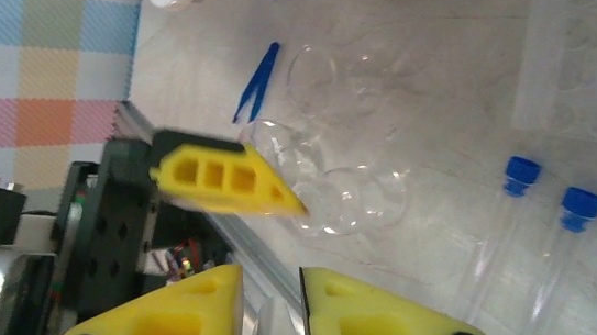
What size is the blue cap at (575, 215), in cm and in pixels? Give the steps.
Actual size ≈ 2.2 cm
Edges: (568, 230), (588, 191)
Apparent size = √((588 − 568)² + (230 − 191)²) = 44 px
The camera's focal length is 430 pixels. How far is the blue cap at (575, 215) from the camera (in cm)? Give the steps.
Depth = focal length × actual size / apparent size = 430 × 2.2 / 44 = 21.5 cm
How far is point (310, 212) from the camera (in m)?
0.382
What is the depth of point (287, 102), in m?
0.405
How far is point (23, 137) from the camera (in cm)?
71.5
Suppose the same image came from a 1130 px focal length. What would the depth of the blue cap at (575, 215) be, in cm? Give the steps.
Depth = focal length × actual size / apparent size = 1130 × 2.2 / 44 = 56.5 cm
